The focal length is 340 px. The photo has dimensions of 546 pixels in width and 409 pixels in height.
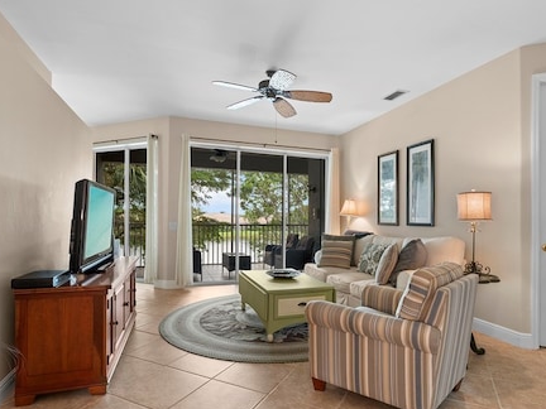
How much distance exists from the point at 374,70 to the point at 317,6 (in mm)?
1246

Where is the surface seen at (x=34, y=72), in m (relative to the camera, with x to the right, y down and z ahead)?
(-1.74, -0.97, 2.66)

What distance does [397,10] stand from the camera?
2536 millimetres

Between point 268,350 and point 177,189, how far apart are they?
328cm

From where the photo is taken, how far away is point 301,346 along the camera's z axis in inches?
115

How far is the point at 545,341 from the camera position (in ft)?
9.39

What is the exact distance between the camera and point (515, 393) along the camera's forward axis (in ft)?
6.90

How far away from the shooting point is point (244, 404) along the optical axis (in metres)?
2.05

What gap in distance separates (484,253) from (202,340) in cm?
285

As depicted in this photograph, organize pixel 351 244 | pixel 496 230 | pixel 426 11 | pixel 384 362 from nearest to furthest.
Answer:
1. pixel 384 362
2. pixel 426 11
3. pixel 496 230
4. pixel 351 244

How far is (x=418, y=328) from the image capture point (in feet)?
5.61

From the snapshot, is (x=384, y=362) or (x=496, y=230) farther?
(x=496, y=230)

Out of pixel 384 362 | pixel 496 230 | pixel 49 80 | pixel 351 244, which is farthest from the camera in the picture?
pixel 351 244

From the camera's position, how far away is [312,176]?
6.38 metres

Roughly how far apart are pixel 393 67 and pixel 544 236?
2.12 m

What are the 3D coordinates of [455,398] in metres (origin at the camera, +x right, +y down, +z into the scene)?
(1.16, 1.23, 2.07)

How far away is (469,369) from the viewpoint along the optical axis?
8.09 ft

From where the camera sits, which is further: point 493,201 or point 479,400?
point 493,201

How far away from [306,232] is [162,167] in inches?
109

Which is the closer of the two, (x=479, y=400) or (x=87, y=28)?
(x=479, y=400)

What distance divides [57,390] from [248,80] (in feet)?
10.6

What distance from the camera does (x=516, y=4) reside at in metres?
2.42

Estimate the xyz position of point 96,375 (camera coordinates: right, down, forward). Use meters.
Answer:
(-1.11, 1.09, 2.18)
